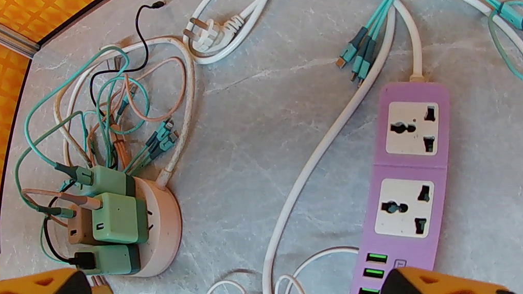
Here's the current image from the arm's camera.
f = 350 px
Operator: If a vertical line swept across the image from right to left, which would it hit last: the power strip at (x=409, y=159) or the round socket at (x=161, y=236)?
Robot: The round socket.
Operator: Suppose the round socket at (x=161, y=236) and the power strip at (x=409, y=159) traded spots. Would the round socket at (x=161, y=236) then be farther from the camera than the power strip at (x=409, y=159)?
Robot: No.
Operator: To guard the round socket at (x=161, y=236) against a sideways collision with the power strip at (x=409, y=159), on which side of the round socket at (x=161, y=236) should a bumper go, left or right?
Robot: Right.
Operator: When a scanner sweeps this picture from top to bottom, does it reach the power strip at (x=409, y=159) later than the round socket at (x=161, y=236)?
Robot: No.
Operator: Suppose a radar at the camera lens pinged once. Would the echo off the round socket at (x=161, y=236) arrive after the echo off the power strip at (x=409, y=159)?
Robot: Yes.
